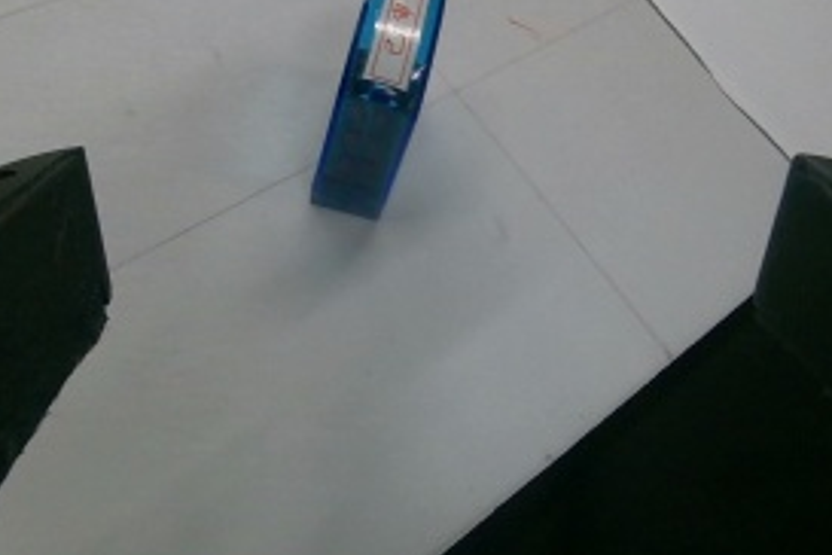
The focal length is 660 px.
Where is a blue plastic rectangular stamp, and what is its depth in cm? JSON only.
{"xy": [394, 44], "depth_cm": 15.1}
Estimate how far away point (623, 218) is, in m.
0.210
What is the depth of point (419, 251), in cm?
19.3
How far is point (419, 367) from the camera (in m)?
0.178
